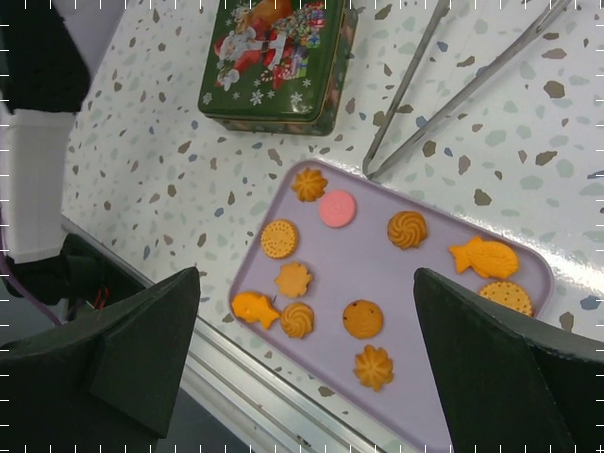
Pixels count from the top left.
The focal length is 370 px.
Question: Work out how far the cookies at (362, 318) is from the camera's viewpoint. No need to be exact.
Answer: Roughly 0.40 meters.

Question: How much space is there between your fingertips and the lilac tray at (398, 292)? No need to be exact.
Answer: Roughly 0.26 meters.

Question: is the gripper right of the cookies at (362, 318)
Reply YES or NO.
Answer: NO.

